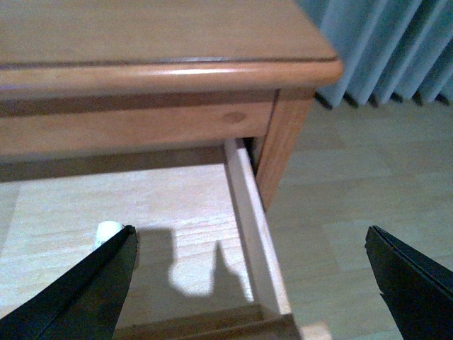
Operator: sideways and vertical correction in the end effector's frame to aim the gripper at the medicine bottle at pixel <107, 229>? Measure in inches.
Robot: 5.6 inches to the left, 5.5 inches down.
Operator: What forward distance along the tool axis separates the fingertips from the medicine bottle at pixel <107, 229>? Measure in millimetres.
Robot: 162 millimetres.
